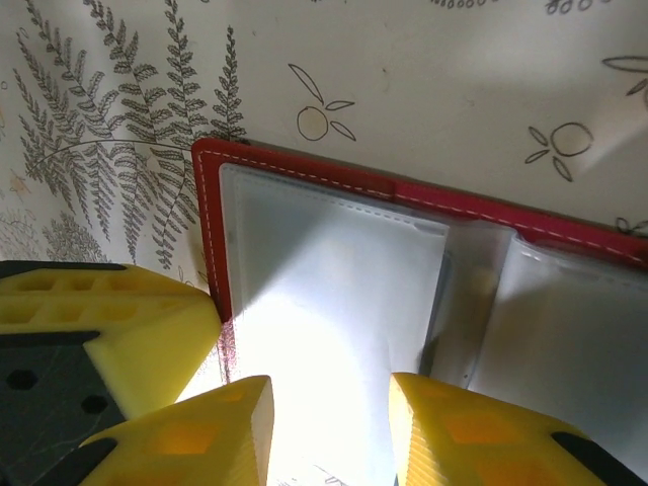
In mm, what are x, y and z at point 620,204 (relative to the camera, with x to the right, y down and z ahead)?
(49, -6, 65)

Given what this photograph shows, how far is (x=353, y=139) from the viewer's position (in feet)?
0.286

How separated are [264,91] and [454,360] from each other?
77mm

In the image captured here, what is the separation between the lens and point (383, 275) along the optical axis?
89mm

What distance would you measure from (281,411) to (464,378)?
0.072m

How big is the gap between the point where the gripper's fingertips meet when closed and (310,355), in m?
0.023

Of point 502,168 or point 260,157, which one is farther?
point 260,157

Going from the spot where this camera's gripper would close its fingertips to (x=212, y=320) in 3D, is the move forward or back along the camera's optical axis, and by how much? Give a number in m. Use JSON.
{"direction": "forward", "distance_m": 0.035}

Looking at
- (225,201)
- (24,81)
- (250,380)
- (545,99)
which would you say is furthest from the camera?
(24,81)

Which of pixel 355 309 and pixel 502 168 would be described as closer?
pixel 502 168

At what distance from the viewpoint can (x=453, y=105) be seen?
0.240 feet

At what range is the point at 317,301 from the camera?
0.342 ft

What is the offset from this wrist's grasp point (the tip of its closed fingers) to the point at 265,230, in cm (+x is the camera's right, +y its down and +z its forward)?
(-1.7, -3.9, 1.1)

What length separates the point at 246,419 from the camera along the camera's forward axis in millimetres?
69

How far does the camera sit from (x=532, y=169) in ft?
0.230

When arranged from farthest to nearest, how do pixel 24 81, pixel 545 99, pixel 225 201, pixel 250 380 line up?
pixel 24 81, pixel 225 201, pixel 250 380, pixel 545 99

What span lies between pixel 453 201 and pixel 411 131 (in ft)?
0.054

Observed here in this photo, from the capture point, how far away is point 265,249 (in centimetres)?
10.7

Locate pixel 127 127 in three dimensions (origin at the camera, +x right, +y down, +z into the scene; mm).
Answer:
(-67, -39, 132)

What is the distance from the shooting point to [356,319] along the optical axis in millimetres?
99

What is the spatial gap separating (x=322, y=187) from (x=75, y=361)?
74 mm

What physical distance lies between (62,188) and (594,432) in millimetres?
209

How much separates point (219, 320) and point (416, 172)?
0.276 feet

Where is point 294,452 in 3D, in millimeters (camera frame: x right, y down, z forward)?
(-12, 76, 142)

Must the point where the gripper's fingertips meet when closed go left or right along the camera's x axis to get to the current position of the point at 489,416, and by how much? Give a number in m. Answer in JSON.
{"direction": "right", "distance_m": 0.028}

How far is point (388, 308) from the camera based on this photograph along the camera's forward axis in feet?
0.301

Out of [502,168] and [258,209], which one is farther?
[258,209]
